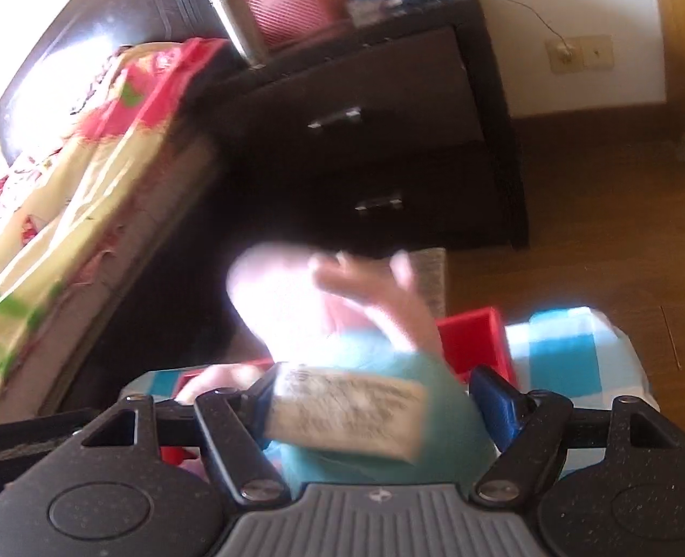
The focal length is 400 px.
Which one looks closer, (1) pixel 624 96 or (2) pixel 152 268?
(2) pixel 152 268

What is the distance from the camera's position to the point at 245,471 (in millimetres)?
63

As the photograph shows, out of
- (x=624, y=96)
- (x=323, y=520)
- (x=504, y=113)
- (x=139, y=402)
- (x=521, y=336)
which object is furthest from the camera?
(x=624, y=96)

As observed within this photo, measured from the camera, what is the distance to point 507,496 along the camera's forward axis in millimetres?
53

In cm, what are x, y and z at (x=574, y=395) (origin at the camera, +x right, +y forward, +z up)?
(16.7, 24.9, -8.6)

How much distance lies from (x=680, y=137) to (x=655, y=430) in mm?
1059

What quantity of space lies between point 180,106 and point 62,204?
0.29 meters

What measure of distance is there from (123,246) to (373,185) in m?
0.45

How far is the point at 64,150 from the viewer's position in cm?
66.3

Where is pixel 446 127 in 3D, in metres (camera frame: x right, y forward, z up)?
(0.164, 0.599, 0.243)

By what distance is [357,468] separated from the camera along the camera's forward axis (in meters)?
0.09

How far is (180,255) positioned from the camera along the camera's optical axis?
0.67 meters

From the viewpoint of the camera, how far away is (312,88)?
24.13 inches

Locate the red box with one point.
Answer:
(477,340)

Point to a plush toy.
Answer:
[376, 334]

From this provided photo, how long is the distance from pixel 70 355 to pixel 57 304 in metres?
0.07

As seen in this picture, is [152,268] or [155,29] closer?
[152,268]

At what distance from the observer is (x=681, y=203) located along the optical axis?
2.059 feet

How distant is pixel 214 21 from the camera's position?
0.80 m
